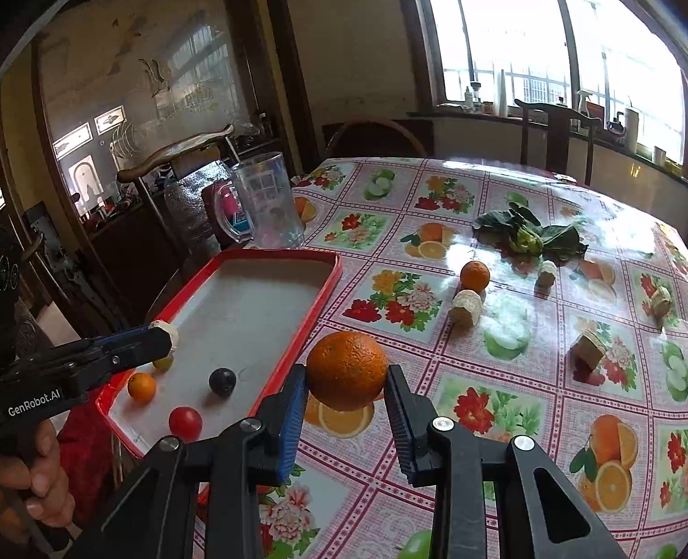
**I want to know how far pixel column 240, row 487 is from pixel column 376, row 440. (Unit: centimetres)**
15.6 centimetres.

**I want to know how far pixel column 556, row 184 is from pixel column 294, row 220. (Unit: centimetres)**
48.5 centimetres.

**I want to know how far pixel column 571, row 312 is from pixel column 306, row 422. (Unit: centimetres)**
30.0 centimetres.

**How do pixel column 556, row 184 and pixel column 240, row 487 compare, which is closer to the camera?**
Pixel column 240, row 487.

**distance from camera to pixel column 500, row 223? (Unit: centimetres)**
34.5 centimetres.

